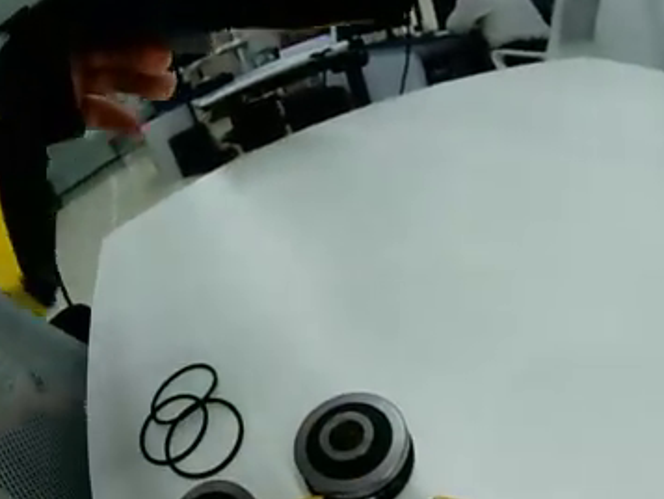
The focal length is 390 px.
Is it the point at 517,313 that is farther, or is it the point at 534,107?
the point at 534,107

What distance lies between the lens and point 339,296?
0.225 meters

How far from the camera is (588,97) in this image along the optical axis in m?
0.466

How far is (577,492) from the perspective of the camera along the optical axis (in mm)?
96

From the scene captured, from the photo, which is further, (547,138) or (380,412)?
(547,138)

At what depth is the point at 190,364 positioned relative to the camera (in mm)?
214

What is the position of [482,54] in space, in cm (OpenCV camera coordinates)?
(72.8, -102.7, 174.4)

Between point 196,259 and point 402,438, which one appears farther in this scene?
point 196,259

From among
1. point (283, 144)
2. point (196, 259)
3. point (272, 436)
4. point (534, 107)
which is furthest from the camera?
point (283, 144)

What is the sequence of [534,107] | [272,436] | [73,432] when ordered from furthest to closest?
[534,107] → [73,432] → [272,436]

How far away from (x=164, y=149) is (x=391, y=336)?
12.065 ft

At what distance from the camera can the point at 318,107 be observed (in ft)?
7.969

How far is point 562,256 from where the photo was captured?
0.200 m

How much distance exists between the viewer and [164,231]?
0.412 metres

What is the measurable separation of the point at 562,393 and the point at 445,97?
54.6 cm

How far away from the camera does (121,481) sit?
15.4 centimetres

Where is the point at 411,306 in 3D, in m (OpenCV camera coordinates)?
(0.042, 0.030, 0.202)

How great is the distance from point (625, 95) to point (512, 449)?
2.014 feet

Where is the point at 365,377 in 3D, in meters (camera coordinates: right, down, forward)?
(0.015, 0.058, 0.171)

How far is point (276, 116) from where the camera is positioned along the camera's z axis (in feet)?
10.283

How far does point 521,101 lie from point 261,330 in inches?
19.06

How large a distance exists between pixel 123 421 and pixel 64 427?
62mm

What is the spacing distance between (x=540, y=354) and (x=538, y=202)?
0.471ft
